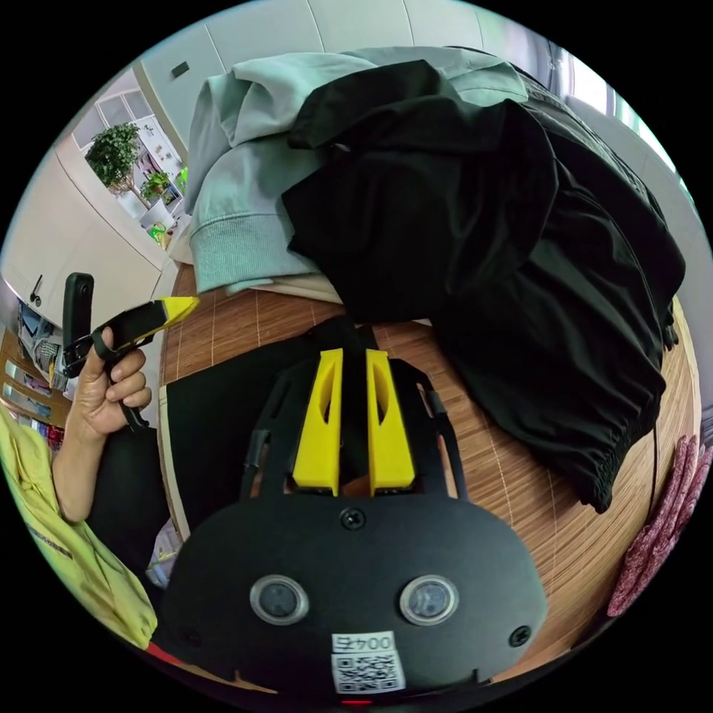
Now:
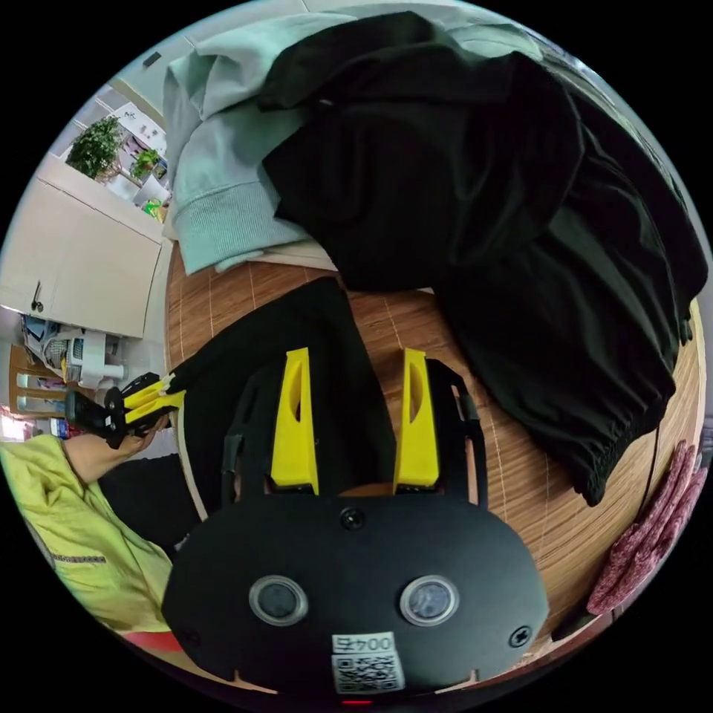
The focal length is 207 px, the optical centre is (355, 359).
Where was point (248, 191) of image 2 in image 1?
[266, 221]
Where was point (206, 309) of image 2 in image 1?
[208, 332]
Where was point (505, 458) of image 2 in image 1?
[509, 479]
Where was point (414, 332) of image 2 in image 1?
[413, 360]
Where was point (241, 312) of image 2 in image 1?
[245, 337]
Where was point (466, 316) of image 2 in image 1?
[462, 343]
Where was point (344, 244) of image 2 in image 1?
[350, 278]
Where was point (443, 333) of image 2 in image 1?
[441, 360]
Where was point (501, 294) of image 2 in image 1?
[493, 320]
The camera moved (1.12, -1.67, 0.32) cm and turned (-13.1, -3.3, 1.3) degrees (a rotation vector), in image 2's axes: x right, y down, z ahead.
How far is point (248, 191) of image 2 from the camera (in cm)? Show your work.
Same point in image 1: (266, 221)
Lens distortion: too large to triangulate
Estimated depth ≈ 11.8 cm
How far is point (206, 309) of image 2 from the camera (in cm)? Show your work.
Same point in image 1: (208, 332)
Lens distortion: too large to triangulate
Estimated depth ≈ 19.3 cm
